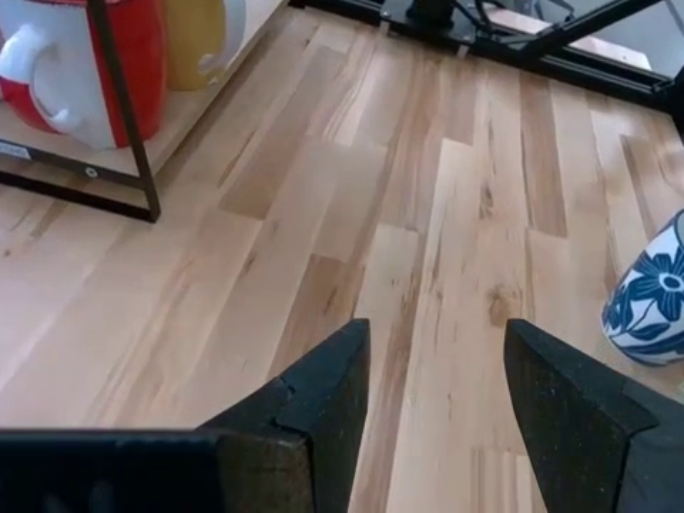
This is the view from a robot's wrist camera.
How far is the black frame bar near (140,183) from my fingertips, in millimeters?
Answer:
approx. 286 mm
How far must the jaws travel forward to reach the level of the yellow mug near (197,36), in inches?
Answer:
approx. 10.8 in
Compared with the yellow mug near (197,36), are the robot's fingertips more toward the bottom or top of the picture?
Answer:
bottom
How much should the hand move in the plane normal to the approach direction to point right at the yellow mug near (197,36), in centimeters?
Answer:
16.2 cm to the left, 9.5 cm up
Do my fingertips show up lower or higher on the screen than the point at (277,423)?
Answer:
higher
